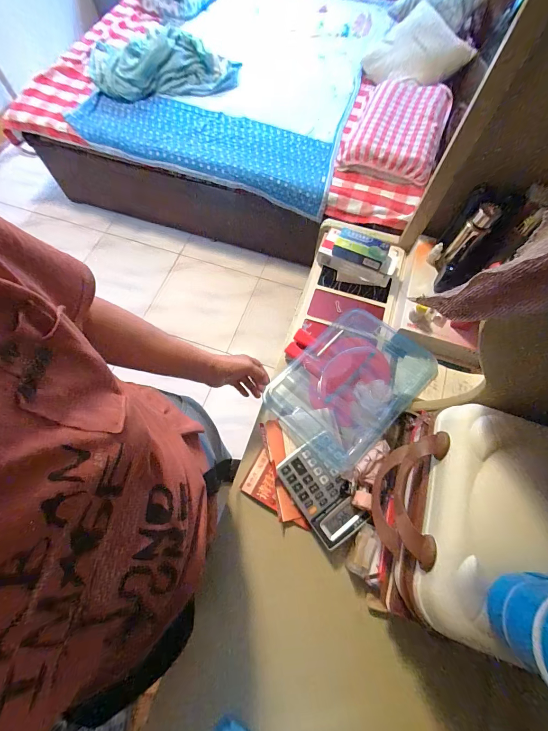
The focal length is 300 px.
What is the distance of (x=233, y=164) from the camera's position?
1.411 m

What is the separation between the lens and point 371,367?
660 millimetres

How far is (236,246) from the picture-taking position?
1907 millimetres

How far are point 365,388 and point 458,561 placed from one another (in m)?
0.333

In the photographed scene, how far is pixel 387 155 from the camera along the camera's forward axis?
1.288 meters

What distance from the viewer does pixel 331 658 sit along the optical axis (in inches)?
20.97

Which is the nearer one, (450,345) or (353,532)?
(353,532)

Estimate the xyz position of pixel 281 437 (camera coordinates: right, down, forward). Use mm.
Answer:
(16, 149, 627)

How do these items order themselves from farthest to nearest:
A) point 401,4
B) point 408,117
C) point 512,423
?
point 401,4
point 408,117
point 512,423

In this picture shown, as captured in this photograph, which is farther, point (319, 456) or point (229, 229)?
point (229, 229)

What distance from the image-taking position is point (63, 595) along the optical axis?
0.206 metres

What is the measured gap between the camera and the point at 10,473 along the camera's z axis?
17.2cm

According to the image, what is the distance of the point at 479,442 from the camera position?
0.409 meters

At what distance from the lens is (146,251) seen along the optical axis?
1956mm

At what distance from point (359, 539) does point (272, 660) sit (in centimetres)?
25.8

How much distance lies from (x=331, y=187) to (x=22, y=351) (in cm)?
148.0

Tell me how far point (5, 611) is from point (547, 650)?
0.405 meters

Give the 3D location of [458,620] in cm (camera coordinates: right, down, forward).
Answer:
(20.7, 28.5, 34.0)

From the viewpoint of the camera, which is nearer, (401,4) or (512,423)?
(512,423)

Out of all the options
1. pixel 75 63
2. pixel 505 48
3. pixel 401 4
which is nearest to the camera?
pixel 505 48

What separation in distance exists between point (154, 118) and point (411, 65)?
131.4 cm

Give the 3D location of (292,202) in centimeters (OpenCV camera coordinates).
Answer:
(8.8, -76.4, 142.4)

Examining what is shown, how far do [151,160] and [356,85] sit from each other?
1146mm
